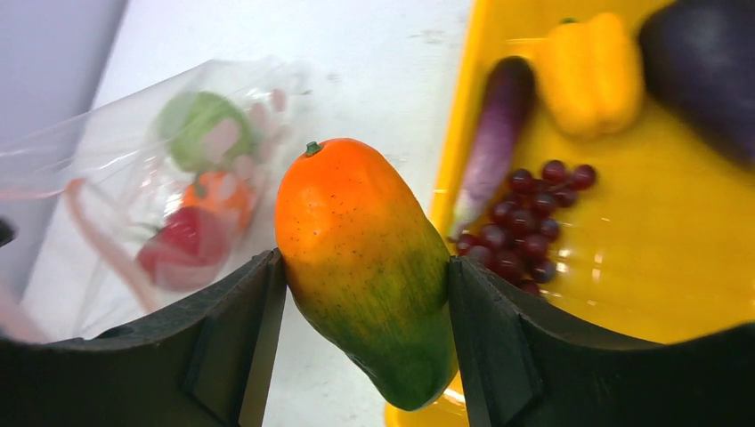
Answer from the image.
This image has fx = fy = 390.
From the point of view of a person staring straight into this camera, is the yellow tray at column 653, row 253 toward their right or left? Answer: Left
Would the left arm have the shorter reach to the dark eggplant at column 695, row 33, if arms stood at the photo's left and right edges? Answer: No
